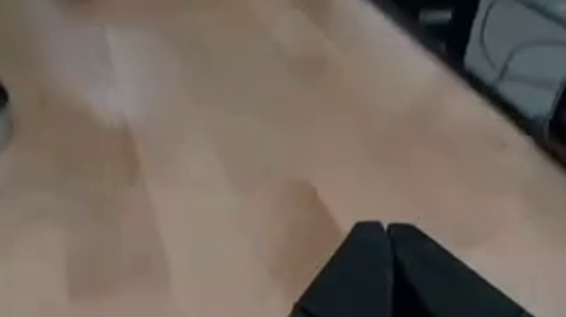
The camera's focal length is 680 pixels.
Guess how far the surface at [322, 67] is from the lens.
19.8 inches

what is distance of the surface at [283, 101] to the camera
17.8 inches

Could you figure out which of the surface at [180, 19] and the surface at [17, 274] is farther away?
the surface at [180, 19]

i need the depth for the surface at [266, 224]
13.4 inches

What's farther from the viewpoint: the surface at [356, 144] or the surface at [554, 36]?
the surface at [554, 36]

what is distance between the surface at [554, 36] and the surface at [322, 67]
103.1 inches

